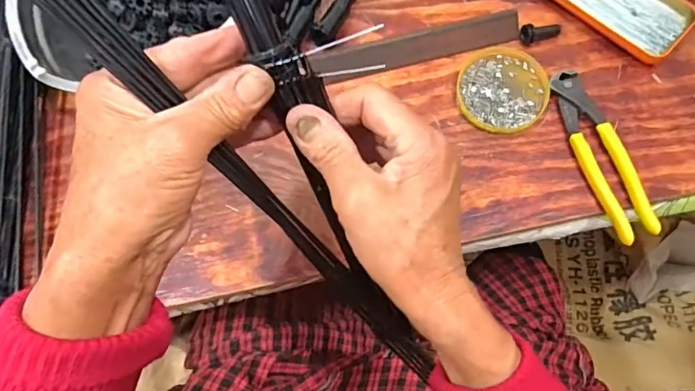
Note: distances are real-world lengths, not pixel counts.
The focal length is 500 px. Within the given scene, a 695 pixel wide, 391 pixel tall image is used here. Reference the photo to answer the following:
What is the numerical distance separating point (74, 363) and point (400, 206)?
0.171m

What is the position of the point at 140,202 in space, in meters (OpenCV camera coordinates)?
(-0.090, 0.004, 0.233)

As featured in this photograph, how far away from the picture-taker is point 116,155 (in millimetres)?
235

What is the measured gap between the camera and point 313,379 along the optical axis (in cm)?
53.0

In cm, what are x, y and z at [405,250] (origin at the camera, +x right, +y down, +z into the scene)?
(2.9, 2.7, 23.7)

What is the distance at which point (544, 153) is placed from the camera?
0.432 metres

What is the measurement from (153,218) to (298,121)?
83mm

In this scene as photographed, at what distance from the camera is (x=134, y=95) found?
25.0cm

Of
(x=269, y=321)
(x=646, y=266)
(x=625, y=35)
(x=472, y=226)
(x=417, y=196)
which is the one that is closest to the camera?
(x=417, y=196)

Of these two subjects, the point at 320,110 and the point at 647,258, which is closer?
the point at 320,110

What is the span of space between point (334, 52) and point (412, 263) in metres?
0.286

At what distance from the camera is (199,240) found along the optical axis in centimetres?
43.7

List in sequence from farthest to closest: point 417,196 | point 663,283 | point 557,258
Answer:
point 557,258 > point 663,283 > point 417,196

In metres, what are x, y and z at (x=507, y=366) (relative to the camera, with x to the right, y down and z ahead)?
(0.083, 0.089, 0.243)

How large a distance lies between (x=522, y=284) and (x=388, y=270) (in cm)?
41.7

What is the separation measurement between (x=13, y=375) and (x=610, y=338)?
1123mm

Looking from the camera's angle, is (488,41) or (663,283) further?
(663,283)

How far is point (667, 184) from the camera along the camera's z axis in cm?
41.4

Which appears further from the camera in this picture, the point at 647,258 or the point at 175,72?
the point at 647,258

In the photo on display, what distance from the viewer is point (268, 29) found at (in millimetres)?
253

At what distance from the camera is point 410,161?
24.8 cm

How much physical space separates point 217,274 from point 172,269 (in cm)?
3.7

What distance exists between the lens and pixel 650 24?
1.513 feet
